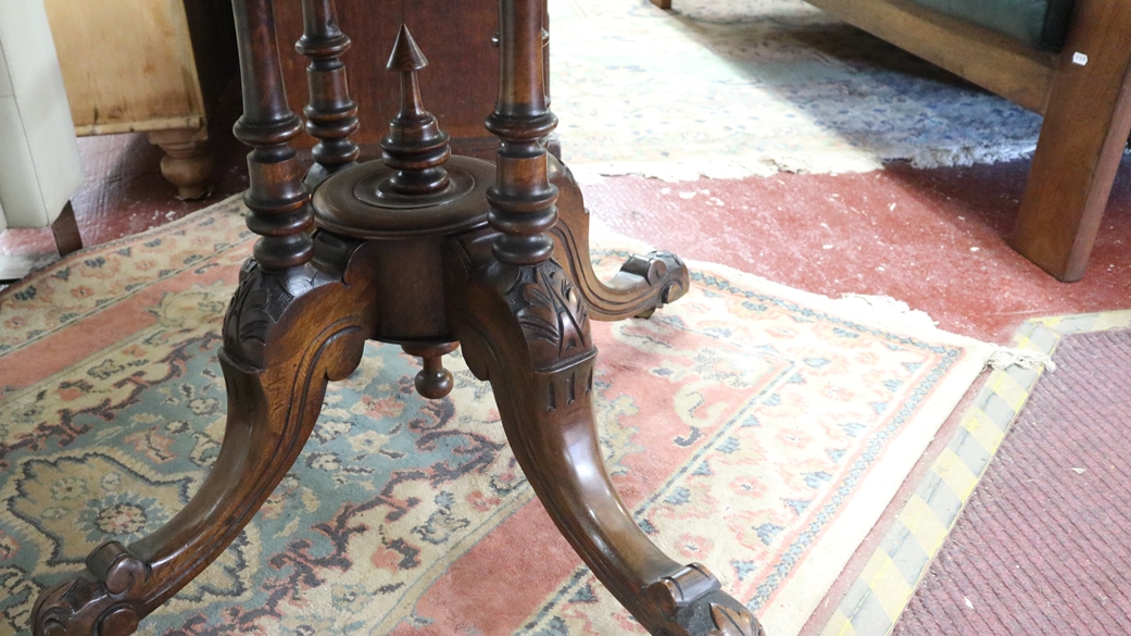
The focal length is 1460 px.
[request] Is the wooden furniture leg at (631,274) more than 0.22 meters wide, edge to edge? Return JSON.
[reply] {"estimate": false}
[request] What is the longest measurement of the small turned drop finial at (414,129)? Answer in m. Return JSON.
[reply] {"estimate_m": 0.15}
[request] Determine whether the wooden table leg foot at (577,477) or the wooden furniture leg at (631,274) is closer to the camera. Return JSON.
[reply] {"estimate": "wooden table leg foot"}
